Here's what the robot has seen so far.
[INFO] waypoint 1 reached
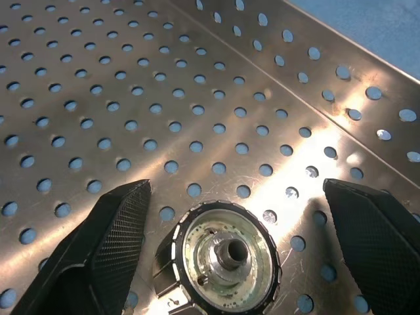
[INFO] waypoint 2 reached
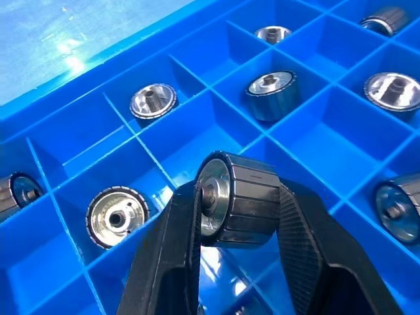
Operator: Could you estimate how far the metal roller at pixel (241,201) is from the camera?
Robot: 8.2 cm
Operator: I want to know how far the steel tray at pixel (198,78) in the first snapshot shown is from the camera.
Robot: 14.1 cm
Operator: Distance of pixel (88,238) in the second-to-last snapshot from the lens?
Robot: 6.2 cm
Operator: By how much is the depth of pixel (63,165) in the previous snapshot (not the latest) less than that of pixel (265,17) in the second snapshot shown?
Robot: 9.4 cm
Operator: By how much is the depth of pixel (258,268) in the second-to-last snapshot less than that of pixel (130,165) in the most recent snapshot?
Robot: 7.4 cm
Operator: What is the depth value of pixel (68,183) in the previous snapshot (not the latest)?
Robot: 10.9 cm
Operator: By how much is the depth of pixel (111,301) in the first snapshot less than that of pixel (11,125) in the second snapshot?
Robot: 7.7 cm
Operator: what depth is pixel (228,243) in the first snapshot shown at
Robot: 8.0 cm
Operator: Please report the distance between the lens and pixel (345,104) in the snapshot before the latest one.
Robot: 13.2 cm
